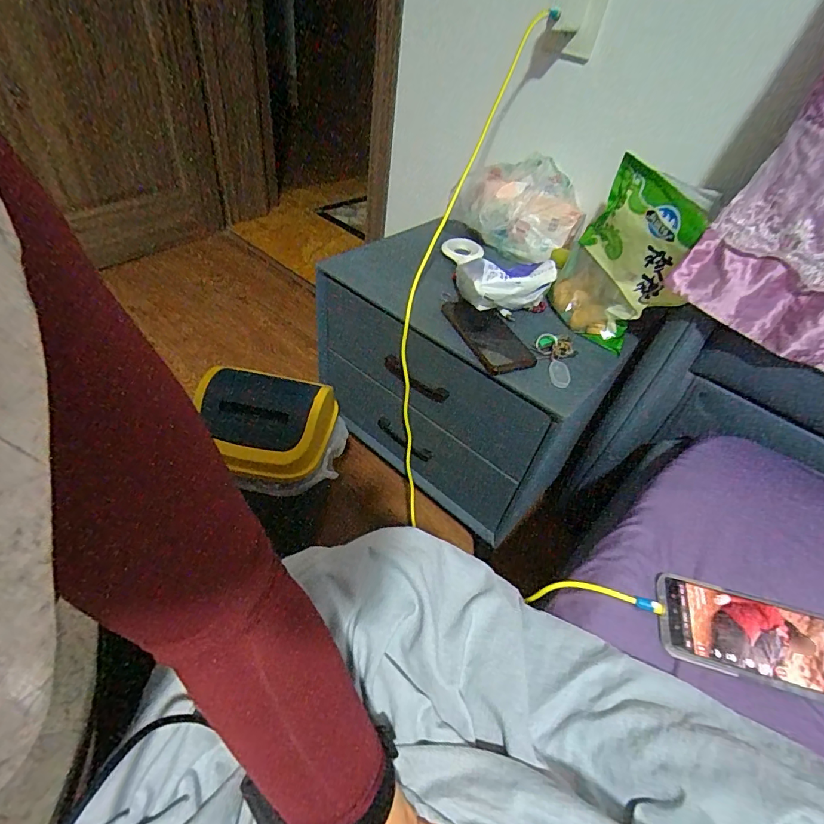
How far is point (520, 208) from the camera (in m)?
0.794
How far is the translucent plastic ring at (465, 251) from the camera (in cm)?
83.8
